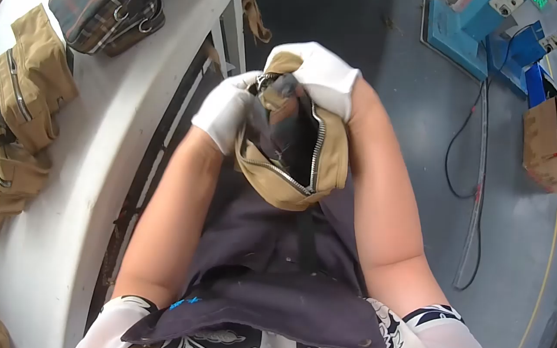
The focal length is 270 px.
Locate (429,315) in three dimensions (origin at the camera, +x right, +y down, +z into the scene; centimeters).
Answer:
(15.2, 13.8, 20.5)

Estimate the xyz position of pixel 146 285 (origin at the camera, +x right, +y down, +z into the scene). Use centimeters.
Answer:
(-15.5, 13.6, 27.0)

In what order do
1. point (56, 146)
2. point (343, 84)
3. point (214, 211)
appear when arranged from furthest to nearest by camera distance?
point (214, 211)
point (56, 146)
point (343, 84)

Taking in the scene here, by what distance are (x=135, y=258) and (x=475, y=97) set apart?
2.10 meters

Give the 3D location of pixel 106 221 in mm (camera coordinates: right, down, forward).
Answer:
(-272, 77, 356)

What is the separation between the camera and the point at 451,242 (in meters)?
1.26

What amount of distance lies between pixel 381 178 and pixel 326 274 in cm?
25.4

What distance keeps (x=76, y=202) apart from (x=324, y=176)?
346mm

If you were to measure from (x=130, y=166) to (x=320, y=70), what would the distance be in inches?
12.52

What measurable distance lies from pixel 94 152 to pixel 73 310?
0.27 metres

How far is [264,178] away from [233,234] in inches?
9.48

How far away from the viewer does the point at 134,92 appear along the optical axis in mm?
342

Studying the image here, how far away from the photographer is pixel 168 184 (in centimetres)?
30.0

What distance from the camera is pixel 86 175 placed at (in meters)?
0.32

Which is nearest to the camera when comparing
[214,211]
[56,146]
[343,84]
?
[343,84]

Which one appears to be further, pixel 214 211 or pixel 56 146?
pixel 214 211

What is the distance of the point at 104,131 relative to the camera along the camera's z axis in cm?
32.9

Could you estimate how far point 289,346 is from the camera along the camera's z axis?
0.21 metres

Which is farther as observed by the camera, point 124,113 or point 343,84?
point 124,113

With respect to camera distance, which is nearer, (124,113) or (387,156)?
(387,156)

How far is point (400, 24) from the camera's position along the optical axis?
149.3 centimetres

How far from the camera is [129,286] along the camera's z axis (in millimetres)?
263

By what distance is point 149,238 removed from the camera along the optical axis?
283 millimetres
